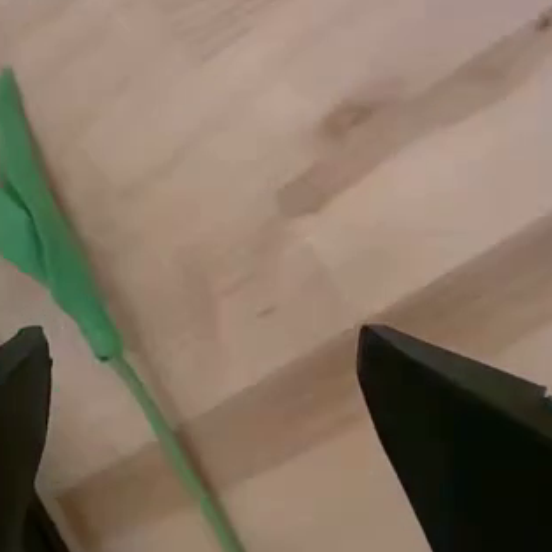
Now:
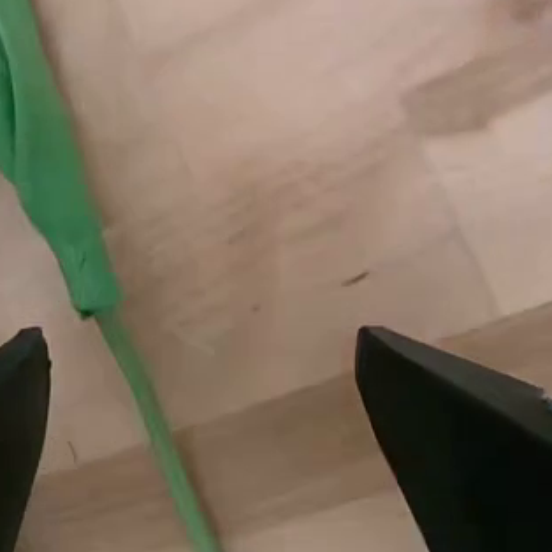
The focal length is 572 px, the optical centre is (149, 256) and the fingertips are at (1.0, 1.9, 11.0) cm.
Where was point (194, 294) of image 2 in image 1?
[170, 336]
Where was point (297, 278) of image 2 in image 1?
[232, 316]
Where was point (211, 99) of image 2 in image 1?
[162, 214]
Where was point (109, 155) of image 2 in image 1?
[105, 259]
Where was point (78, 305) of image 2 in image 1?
[97, 354]
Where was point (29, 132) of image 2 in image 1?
[51, 251]
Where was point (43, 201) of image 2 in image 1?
[64, 292]
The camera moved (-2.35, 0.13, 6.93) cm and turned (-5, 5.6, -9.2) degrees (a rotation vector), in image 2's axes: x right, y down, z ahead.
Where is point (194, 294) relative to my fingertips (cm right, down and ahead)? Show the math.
Match in image 1: (170, 336)
Lens distortion: small
With the camera's turn undone = (170, 336) rotated by (5, -5.6, 9.2) degrees = (105, 284)
Shift in x = 105 - 194 = -89 px
Pixels from centre = 105 - 149 = -44 px
Depth = (focal length * move right - pixels from centre * move ahead) / shift = (572 * (-2.35) - (-44) * 6.93) / (-89) = (-1344.2 - (-304.92)) / (-89) = -1039.28 / (-89) = 11.7 cm
Right of the camera = (x - centre x) * depth / focal length = (194 - 149) * 11.7 / 572 = 0.9 cm
Down from the camera = (y - centre y) * depth / focal length = (294 - 256) * 11.7 / 572 = 0.8 cm
From the fingertips = (right, down, depth) - fingertips = (0.9, 0.8, 11.7) - (1.0, 1.9, 11.0) = (-0.1, -1.1, 0.7) cm
If I closed now, would that point be between the fingertips? maybe
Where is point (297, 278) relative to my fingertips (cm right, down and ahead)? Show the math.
Match in image 1: (232, 316)
Lens distortion: small
With the camera's turn undone = (232, 316) rotated by (5, -5.6, 9.2) degrees = (169, 274)
Shift in x = 169 - 297 = -128 px
Pixels from centre = 169 - 149 = 20 px
Depth = (focal length * move right - pixels from centre * move ahead) / shift = (572 * (-2.35) - 20 * 6.93) / (-128) = (-1344.2 - 138.6) / (-128) = -1482.8 / (-128) = 11.6 cm
Right of the camera = (x - centre x) * depth / focal length = (297 - 149) * 11.6 / 572 = 3.0 cm
Down from the camera = (y - centre y) * depth / focal length = (278 - 256) * 11.6 / 572 = 0.4 cm
From the fingertips = (right, down, depth) - fingertips = (3.0, 0.4, 11.6) - (1.0, 1.9, 11.0) = (2.0, -1.5, 0.6) cm
If I closed now, would that point be between the fingertips? maybe
